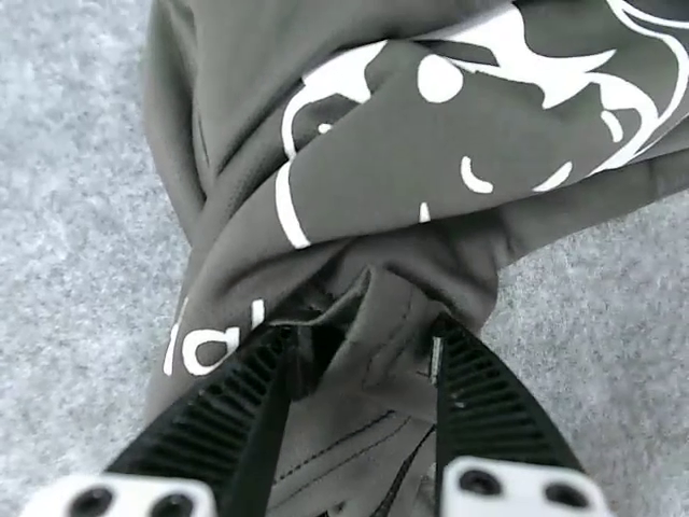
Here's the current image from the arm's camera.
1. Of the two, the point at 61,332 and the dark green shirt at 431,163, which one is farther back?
point at 61,332
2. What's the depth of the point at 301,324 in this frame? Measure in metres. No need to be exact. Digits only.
0.13
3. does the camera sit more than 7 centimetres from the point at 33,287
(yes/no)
Yes
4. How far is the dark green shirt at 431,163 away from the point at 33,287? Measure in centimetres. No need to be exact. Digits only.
12
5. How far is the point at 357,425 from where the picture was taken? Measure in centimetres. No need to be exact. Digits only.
14
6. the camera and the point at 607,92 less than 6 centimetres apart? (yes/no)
No
